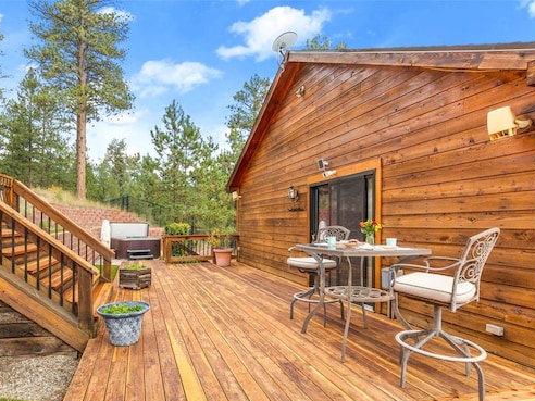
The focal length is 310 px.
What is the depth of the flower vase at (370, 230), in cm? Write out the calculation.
Edges: (370, 219), (370, 244)
Real size ≈ 24.2 cm
Size in pixels = 244 - 219 = 25 px
Distance = focal length × real size / size in pixels = 310 × 24.2 / 25 = 300.1 cm
